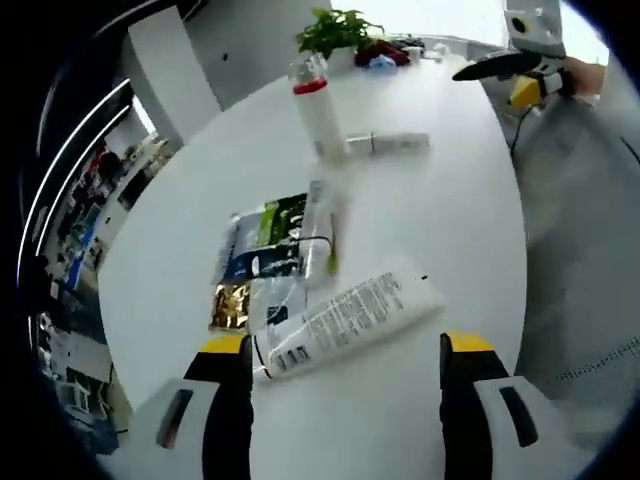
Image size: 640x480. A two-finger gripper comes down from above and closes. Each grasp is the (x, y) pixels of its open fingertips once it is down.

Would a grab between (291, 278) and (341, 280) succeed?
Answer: No

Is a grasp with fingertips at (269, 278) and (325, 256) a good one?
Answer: No

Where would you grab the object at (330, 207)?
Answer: [[294, 244], [348, 221]]

